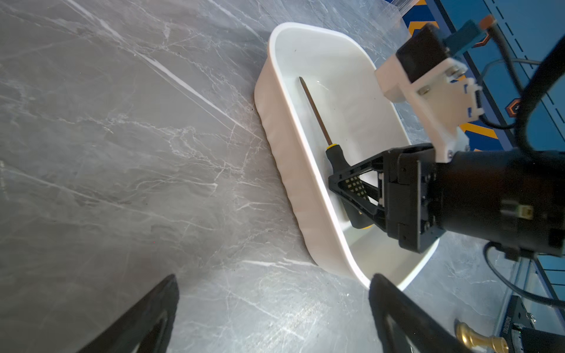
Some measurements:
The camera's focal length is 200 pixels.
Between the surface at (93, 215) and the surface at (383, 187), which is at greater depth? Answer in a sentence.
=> When the surface at (93, 215) and the surface at (383, 187) are compared by camera distance, the farther is the surface at (383, 187).
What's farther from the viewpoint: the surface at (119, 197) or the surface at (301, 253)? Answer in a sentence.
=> Of the surface at (119, 197) and the surface at (301, 253), the one sitting further away is the surface at (301, 253).
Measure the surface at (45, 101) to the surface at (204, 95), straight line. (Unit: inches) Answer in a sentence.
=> Measured point to point, the surface at (45, 101) and the surface at (204, 95) are 4.3 inches apart.
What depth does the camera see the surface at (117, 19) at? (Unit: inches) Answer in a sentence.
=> The camera is separated from the surface at (117, 19) by 7.0 inches.
